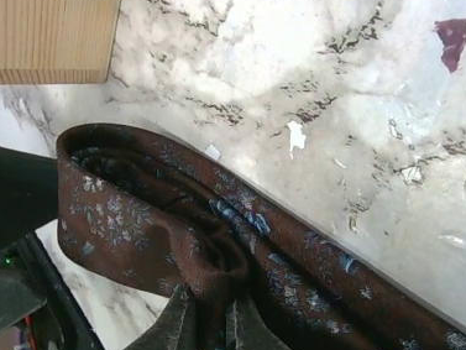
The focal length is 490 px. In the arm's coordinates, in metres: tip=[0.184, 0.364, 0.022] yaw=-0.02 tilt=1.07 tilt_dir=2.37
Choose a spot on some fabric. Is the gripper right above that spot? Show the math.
Fabric: at (156, 217)
Where the gripper would land: (247, 288)
Offset right in the picture ~ -0.007 m
Offset up in the picture ~ 0.026 m
Picture right, in the arm's axes = (cos(yaw), sin(yaw)) = (cos(-0.02), sin(-0.02)) = (1.000, -0.020)
Picture up, in the arm's axes = (-sin(yaw), cos(yaw)) = (0.020, 1.000)
Move = offset right * picture right + offset up * picture up = -0.007 * (1.000, -0.020) + 0.026 * (0.020, 1.000) = (-0.006, 0.026) m
Target = tip + move = (0.184, 0.364) + (-0.006, 0.026) = (0.178, 0.390) m
Distance to move = sqrt((-0.006)**2 + 0.026**2) = 0.027 m
Lined up (within 0.02 m)? 0.027 >= 0.02, so no
